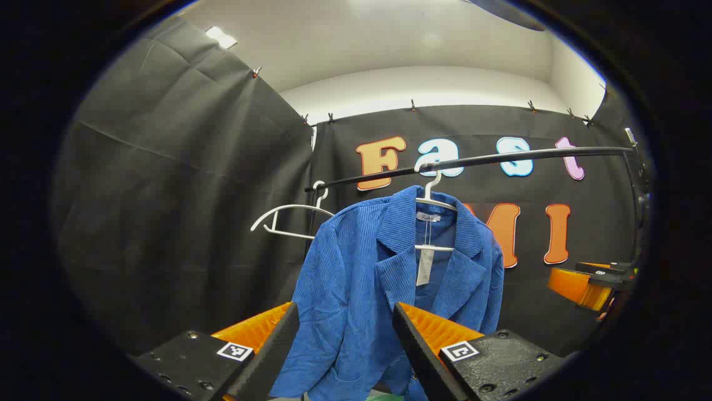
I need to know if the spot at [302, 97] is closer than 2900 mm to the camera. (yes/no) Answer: Yes.
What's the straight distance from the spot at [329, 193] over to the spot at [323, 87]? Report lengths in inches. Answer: 78.5 in.
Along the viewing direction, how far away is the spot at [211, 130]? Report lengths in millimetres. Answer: 556 mm.
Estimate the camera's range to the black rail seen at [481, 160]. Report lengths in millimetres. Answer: 313 mm.
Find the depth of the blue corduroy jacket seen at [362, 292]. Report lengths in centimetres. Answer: 28.6 cm.
